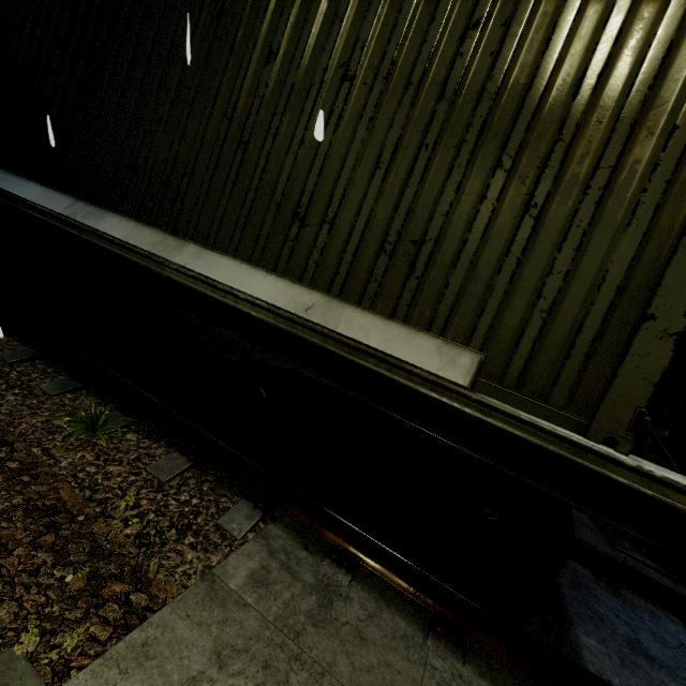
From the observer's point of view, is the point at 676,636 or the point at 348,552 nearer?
the point at 348,552

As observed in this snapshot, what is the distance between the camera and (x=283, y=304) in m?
2.69

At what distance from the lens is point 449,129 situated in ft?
8.08

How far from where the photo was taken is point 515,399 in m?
2.20

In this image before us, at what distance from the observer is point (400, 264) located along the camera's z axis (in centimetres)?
256

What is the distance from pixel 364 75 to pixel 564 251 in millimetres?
2058

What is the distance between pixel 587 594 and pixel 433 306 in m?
3.20

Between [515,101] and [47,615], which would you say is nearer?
[47,615]

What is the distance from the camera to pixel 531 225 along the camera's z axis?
221cm

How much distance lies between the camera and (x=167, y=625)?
5.32 feet

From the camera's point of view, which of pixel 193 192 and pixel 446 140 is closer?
pixel 446 140

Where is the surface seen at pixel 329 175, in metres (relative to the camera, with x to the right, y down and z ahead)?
(-0.11, -1.38, 2.82)

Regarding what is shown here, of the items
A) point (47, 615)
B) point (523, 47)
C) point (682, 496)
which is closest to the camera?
point (47, 615)

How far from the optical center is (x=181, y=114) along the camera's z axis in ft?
11.3

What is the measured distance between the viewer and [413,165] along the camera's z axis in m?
2.52

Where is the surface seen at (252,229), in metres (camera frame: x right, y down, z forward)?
(-0.82, -1.02, 3.09)

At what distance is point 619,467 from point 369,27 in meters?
3.50

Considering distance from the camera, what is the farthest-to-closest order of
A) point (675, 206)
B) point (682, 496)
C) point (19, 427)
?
point (19, 427) → point (675, 206) → point (682, 496)

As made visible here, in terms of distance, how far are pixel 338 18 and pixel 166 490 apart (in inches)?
157

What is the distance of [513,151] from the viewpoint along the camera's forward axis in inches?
89.3

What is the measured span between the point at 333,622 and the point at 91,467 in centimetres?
204

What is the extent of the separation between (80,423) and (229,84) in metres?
3.33

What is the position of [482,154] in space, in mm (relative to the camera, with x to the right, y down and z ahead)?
(967, -1300, 2371)
